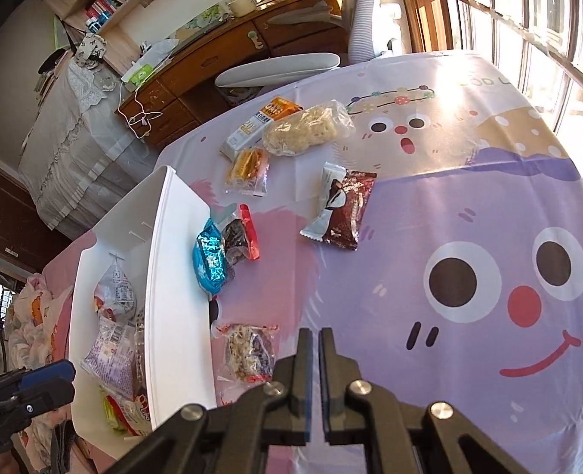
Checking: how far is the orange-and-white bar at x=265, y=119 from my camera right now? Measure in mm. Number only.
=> 353
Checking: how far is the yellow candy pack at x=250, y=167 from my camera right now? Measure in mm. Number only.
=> 317
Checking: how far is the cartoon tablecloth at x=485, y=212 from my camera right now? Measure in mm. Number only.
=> 186
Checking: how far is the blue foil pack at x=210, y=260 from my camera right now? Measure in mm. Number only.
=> 245
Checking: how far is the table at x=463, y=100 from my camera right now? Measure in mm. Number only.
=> 247
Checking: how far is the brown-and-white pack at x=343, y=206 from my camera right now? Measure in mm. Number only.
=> 230
